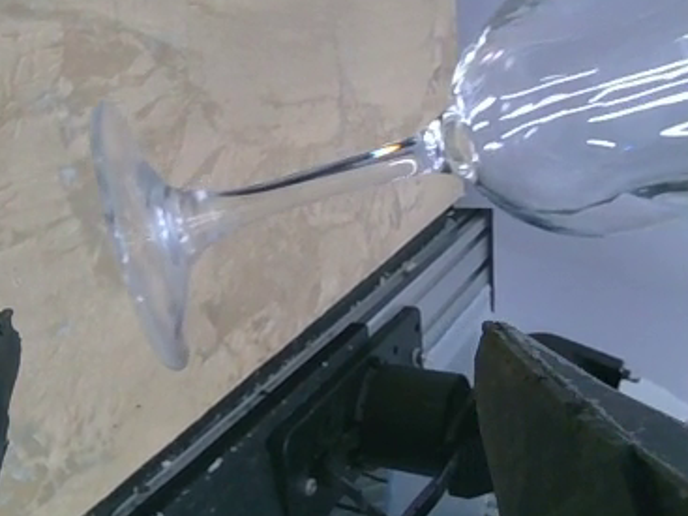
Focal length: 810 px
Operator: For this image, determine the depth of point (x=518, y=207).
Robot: ~20.8 centimeters
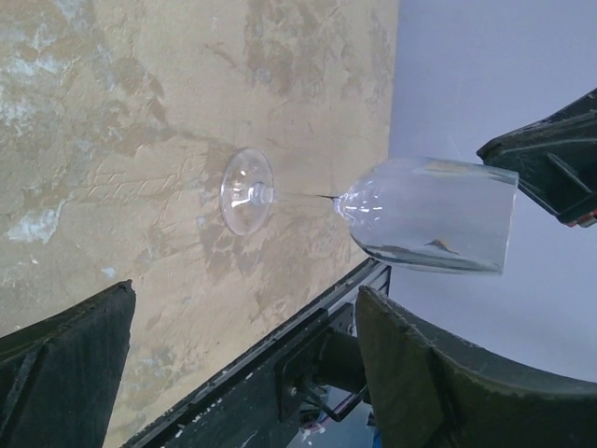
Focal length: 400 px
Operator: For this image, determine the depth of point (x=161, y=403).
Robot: ~25.6 centimeters
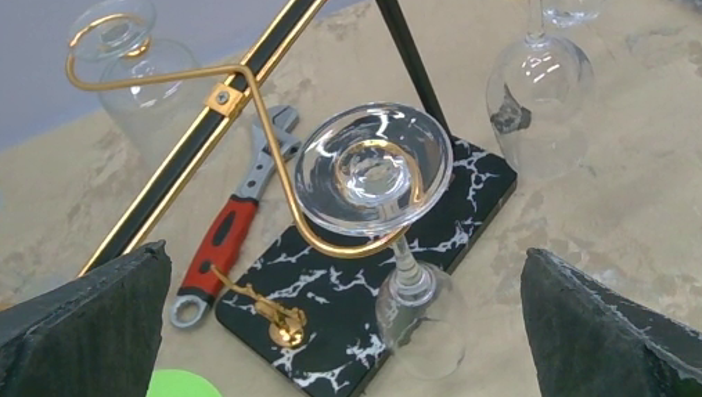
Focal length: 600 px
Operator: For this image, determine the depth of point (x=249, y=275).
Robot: ~50.9 centimeters
